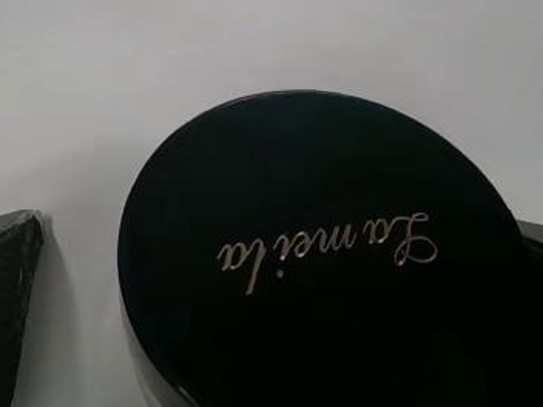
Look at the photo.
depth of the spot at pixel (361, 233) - 7.7 cm
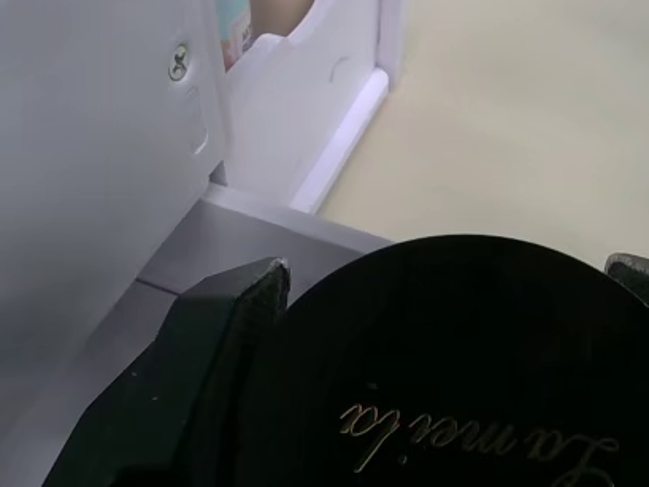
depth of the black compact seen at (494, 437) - 6.4 cm
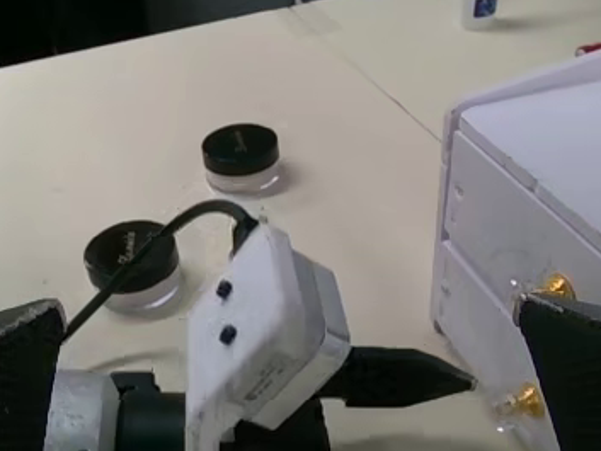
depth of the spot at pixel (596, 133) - 25.9 cm
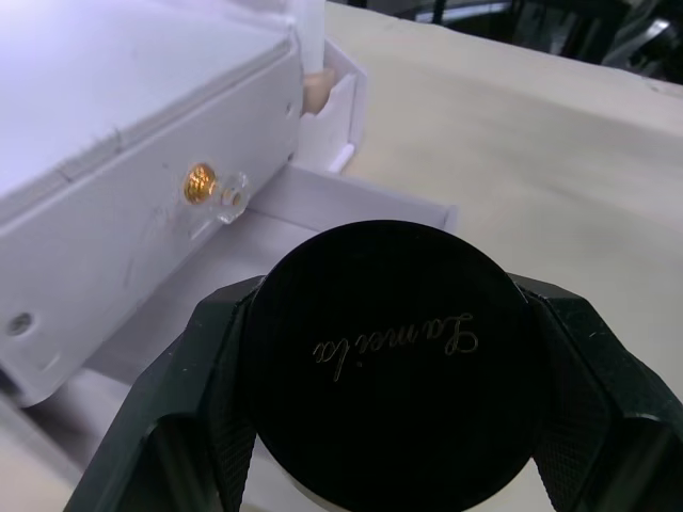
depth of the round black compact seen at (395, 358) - 7.0 cm
